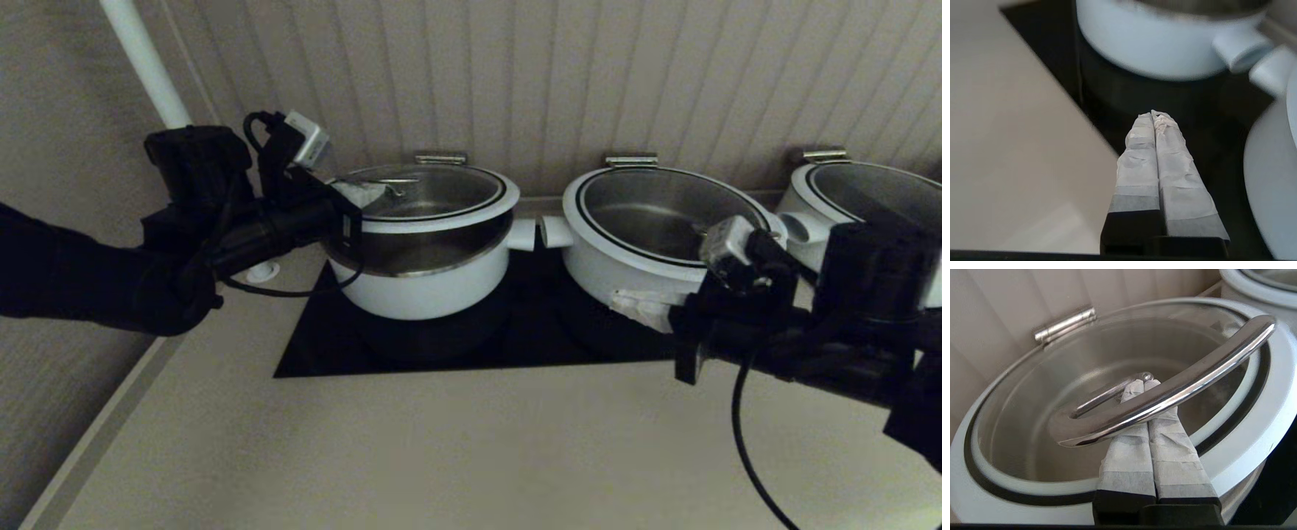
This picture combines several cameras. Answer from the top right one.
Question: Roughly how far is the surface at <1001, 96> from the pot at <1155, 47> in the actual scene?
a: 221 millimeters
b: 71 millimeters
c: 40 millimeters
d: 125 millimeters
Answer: a

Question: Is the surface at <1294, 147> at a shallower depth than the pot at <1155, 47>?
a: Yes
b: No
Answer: a

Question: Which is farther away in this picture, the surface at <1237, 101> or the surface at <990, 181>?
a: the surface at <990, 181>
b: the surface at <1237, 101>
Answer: b

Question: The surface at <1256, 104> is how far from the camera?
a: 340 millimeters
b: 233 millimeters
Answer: a

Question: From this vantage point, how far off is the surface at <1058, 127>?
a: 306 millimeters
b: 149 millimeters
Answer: a

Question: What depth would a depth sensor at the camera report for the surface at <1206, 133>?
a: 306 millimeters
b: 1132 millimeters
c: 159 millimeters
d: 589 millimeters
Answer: a

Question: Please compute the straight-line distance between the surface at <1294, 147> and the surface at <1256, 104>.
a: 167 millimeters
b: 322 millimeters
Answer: a

